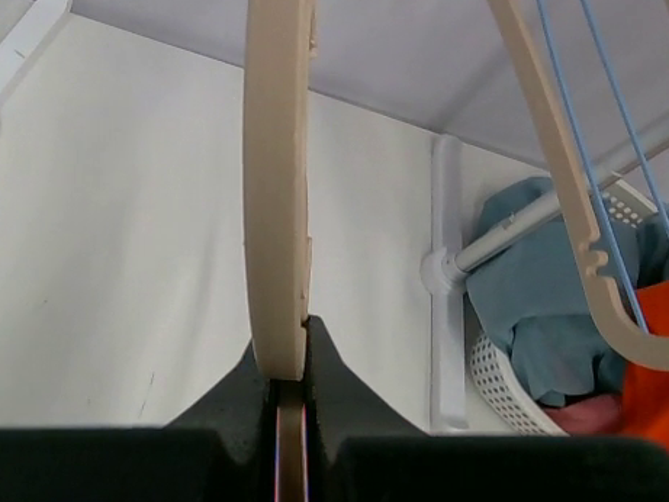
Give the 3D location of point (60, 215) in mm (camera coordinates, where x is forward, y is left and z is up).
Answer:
(523, 261, 34)

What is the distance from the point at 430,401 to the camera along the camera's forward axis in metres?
0.60

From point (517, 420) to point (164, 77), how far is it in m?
0.53

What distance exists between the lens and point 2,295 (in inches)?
18.68

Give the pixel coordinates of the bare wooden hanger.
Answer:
(277,155)

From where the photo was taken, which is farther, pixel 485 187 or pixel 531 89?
pixel 485 187

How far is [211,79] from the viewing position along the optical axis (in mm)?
656

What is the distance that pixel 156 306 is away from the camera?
20.70 inches

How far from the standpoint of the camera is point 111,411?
0.47 metres

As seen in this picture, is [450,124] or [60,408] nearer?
[60,408]

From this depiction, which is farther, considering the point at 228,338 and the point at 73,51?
the point at 73,51

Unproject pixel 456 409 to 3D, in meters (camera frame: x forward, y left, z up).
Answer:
(0.600, -0.127, -0.167)

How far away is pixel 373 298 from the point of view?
0.62 m

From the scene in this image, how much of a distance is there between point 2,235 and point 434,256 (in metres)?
0.45

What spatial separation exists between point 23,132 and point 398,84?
0.43 m

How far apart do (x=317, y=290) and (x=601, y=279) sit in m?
0.33

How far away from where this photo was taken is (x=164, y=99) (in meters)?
0.62

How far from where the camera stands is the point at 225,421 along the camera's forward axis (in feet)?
0.27
